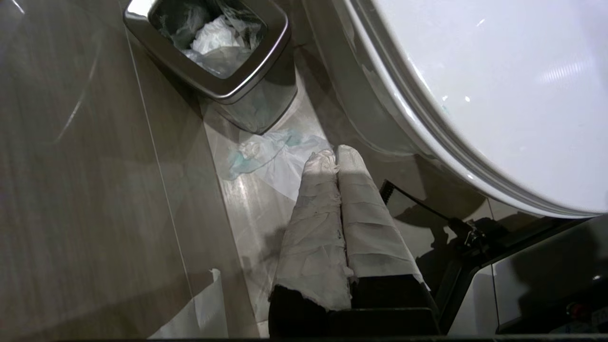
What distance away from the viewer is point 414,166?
2.472ft

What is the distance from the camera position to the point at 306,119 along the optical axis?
785 mm

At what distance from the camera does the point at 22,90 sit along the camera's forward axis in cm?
27.4

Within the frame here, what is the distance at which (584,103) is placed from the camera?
296mm

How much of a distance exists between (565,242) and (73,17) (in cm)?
77.8

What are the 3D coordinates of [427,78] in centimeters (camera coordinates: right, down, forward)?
(12.1, -9.7, 30.3)

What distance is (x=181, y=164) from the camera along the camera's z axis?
1.915 ft

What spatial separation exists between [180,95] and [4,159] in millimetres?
507

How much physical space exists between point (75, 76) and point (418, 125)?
0.395 m

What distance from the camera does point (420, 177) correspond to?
752mm

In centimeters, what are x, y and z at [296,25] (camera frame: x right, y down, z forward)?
(-2.2, -40.6, 82.6)

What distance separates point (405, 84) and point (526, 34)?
0.122m

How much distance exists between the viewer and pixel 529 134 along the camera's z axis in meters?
0.298

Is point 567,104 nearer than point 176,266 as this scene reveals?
Yes

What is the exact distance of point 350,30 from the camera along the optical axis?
34.0 cm

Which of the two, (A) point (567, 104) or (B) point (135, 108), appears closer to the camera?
(A) point (567, 104)
